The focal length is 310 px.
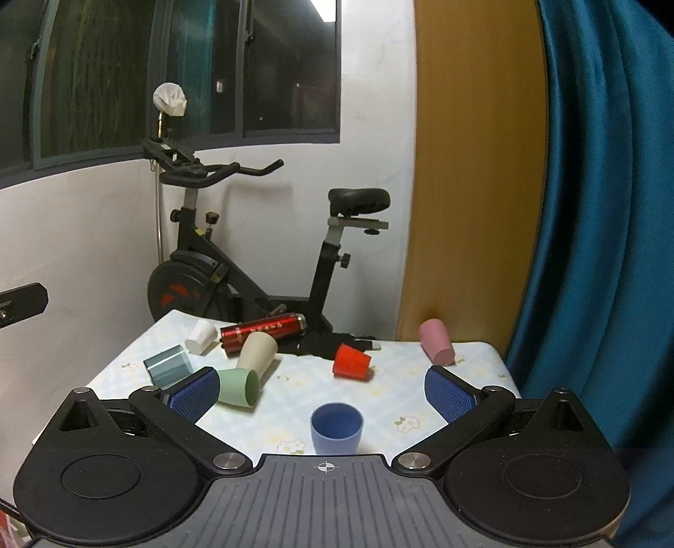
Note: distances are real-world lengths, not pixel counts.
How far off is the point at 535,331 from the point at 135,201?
59.50 inches

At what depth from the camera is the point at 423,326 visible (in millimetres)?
693

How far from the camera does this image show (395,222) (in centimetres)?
120.0

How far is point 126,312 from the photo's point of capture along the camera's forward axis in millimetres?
1149

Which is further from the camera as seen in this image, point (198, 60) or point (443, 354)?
point (198, 60)

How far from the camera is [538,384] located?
22.96 inches

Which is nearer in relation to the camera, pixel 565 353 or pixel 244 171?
pixel 565 353

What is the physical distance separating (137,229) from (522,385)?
4.968ft

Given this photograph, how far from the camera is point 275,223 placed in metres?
1.282

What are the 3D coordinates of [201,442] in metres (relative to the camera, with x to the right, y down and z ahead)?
(-0.029, 0.034, 0.061)

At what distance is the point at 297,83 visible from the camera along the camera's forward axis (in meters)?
1.109

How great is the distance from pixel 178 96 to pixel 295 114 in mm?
585

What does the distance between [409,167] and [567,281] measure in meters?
0.770

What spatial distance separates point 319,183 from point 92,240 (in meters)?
0.930

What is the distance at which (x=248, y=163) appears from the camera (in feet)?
3.956

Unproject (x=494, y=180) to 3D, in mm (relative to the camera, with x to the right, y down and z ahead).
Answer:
(347, -237, 565)

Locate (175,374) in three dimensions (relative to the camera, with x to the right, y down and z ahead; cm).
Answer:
(-30.2, 15.9, 55.1)

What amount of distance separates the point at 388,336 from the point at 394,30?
4.300 feet

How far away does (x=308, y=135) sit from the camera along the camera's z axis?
1.173 m

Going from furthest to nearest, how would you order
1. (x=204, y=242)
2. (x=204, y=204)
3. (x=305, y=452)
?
1. (x=204, y=204)
2. (x=204, y=242)
3. (x=305, y=452)

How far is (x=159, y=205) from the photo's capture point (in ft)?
4.231

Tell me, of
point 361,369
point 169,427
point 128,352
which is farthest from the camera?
point 128,352

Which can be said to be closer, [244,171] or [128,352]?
[128,352]
